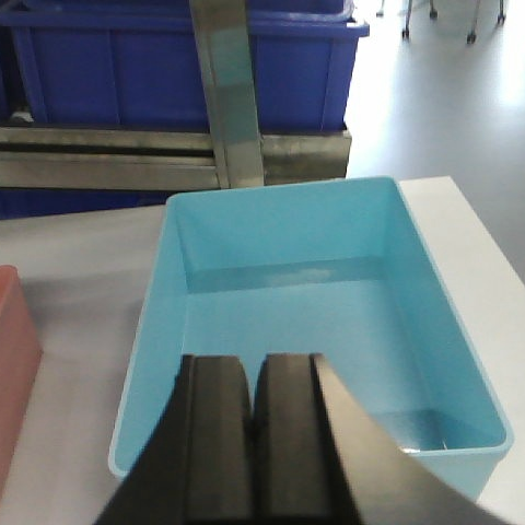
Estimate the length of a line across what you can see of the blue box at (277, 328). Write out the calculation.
Actual span ≈ 24.3 cm
Edges: (139, 320), (466, 340)
Apparent span = √((466 − 139)² + (340 − 320)²) = 328 px
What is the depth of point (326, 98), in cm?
77.4
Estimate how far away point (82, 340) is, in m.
0.560
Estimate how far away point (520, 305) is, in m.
0.543
